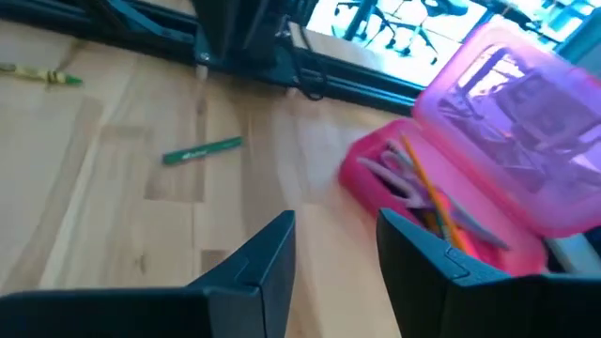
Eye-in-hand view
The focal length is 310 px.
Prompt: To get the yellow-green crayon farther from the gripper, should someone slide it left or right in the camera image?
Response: Left.

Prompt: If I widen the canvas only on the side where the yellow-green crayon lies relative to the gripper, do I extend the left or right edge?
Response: Left.

